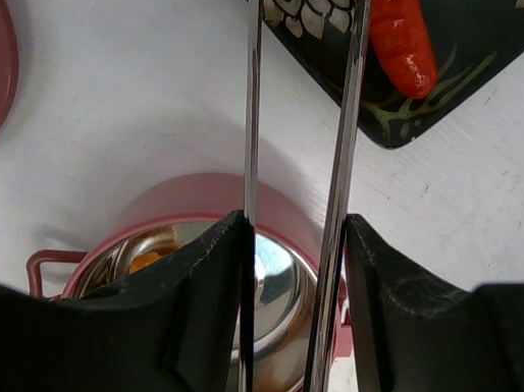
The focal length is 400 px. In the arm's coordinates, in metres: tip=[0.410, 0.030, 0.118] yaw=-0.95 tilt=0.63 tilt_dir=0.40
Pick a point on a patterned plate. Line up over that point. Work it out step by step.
Patterned plate: pixel (490, 4)
Going straight down, the gripper lands at: (275, 159)
Offset right in the image ≈ 0.120 m
Offset up in the image ≈ 0.090 m
Image right, in the arm's axes = (cos(yaw), sin(yaw)) = (cos(-0.95), sin(-0.95)) = (0.582, -0.813)
Image up, in the arm's axes = (-sin(yaw), cos(yaw)) = (0.813, 0.582)
Move = offset right × image right + offset up × image up = 0.120 × (0.582, -0.813) + 0.090 × (0.813, 0.582) = (0.143, -0.045) m
Goal = tip + move = (0.410, 0.030) + (0.143, -0.045) = (0.553, -0.015) m
Distance to move = √(0.143² + (-0.045)²) = 0.150 m
Lined up before moving (within 0.02 m)? 0.150 ≥ 0.02, so no
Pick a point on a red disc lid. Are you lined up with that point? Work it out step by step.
Red disc lid: pixel (9, 56)
Going straight down, the gripper lands at: (275, 159)
Offset right in the image ≈ -0.132 m
Offset up in the image ≈ 0.061 m
Image right, in the arm's axes = (cos(yaw), sin(yaw)) = (cos(-0.95), sin(-0.95)) = (0.582, -0.813)
Image up, in the arm's axes = (-sin(yaw), cos(yaw)) = (0.813, 0.582)
Move = offset right × image right + offset up × image up = -0.132 × (0.582, -0.813) + 0.061 × (0.813, 0.582) = (-0.027, 0.143) m
Goal = tip + move = (0.410, 0.030) + (-0.027, 0.143) = (0.383, 0.173) m
Distance to move = √((-0.027)² + 0.143²) = 0.146 m
Lined up (within 0.02 m)? 0.146 ≥ 0.02, so no
